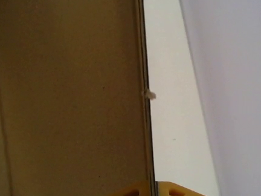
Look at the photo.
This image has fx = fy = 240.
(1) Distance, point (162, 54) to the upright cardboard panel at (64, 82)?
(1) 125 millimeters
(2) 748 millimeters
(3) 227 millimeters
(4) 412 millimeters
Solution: 3
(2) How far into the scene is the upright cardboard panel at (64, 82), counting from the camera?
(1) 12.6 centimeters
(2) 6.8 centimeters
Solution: 1
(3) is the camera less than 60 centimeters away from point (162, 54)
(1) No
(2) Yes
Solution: 2
